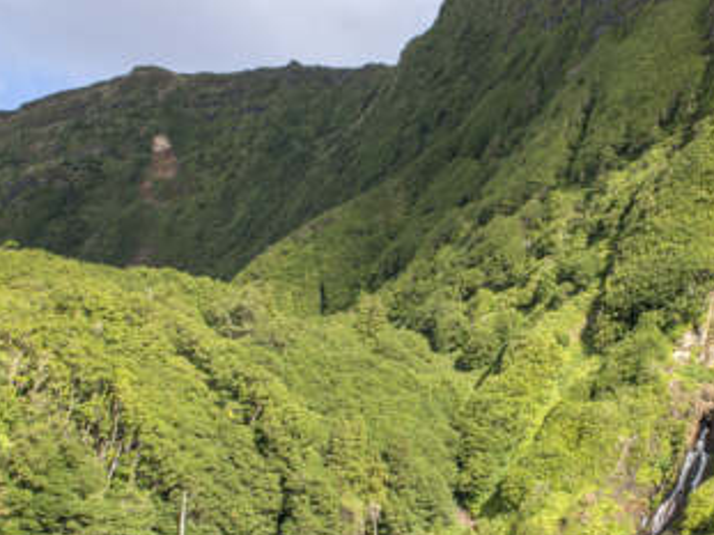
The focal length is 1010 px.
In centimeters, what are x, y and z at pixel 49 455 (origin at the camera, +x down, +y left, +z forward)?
(1427, 2287, 8010)

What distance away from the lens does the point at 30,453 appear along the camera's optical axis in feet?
260

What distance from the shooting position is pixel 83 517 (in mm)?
77871

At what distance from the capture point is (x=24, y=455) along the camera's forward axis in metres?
79.1

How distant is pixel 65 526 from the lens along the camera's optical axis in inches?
3037

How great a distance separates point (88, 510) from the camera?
3072 inches

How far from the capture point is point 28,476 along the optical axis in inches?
3073

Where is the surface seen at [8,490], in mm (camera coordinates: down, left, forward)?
(16162, 24860, 77073)

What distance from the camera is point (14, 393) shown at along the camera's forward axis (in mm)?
83480

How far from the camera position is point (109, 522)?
7915cm

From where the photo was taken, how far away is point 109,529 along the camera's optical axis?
77973 mm

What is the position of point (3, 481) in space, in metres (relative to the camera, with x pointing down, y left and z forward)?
(15.54, 25.25, 77.33)
